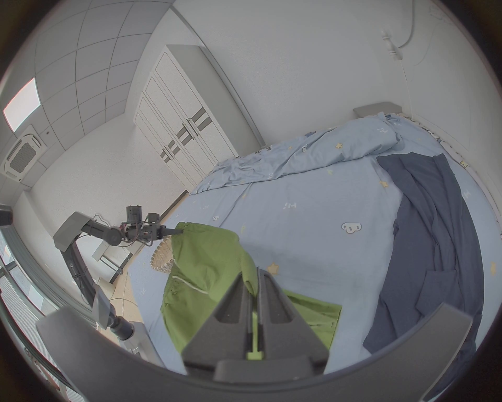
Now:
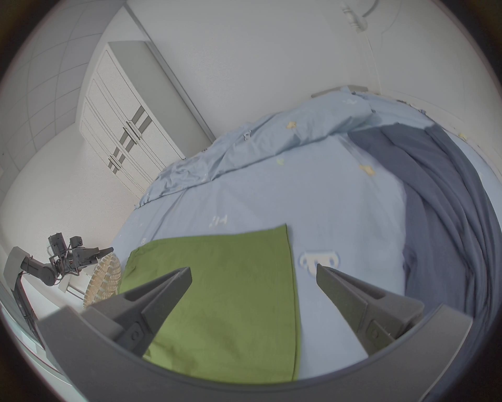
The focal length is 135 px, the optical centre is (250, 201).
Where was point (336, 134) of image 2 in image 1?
[369, 155]
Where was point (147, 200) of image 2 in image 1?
[206, 188]
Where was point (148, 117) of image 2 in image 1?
[208, 118]
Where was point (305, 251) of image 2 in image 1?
[345, 222]
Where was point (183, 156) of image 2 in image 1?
[236, 154]
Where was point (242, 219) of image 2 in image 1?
[307, 206]
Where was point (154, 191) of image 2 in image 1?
[216, 181]
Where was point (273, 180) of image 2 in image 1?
[325, 184]
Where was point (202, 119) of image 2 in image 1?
[253, 122]
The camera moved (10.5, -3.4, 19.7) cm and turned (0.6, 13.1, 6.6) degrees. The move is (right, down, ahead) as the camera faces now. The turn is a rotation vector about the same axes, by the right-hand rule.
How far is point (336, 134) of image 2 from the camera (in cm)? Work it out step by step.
Same point in image 1: (369, 155)
Lens distortion: too large to triangulate
Depth ≈ 33.1 cm
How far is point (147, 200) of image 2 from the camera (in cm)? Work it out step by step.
Same point in image 1: (206, 188)
Lens distortion: too large to triangulate
Depth ≈ 84.0 cm
